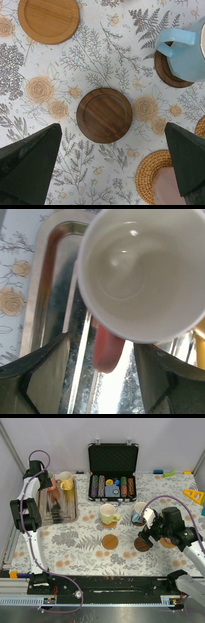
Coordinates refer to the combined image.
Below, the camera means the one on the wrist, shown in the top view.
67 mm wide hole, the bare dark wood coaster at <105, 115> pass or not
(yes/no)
No.
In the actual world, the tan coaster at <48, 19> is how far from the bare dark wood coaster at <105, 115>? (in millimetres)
The actual distance between the tan coaster at <48, 19> and the bare dark wood coaster at <105, 115> is close to 171 mm.
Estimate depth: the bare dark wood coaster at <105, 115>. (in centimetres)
The camera sees the bare dark wood coaster at <105, 115> at a depth of 29.7 cm.
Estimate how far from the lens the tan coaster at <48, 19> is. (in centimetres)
The depth of the tan coaster at <48, 19> is 27.8 cm.
